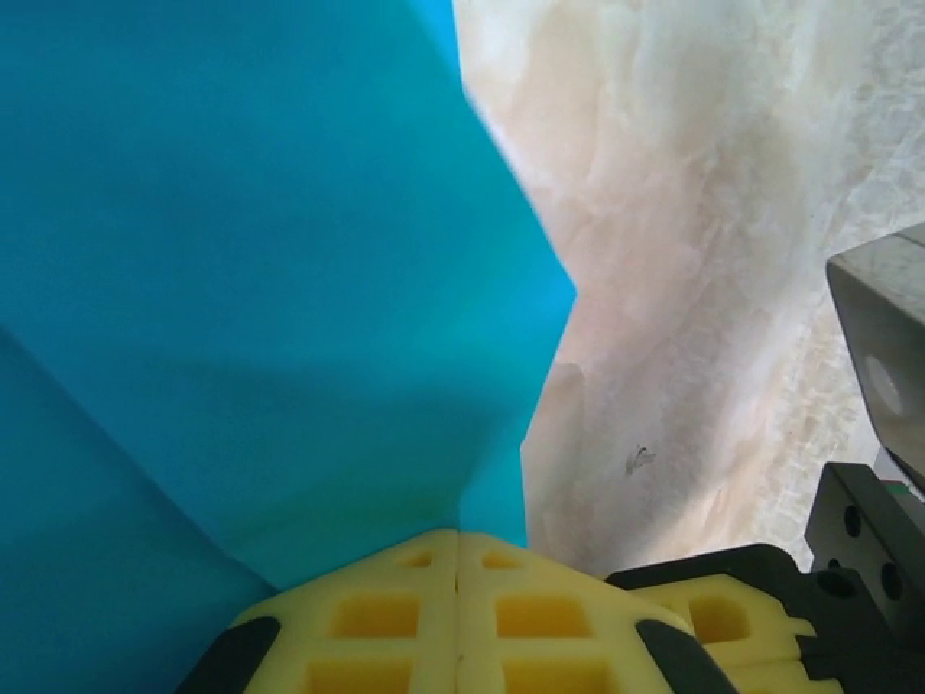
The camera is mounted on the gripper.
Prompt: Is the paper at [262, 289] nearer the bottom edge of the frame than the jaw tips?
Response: no

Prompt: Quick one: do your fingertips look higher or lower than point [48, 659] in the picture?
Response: higher

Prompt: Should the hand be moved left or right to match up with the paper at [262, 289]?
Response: left

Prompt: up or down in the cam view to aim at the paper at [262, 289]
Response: up

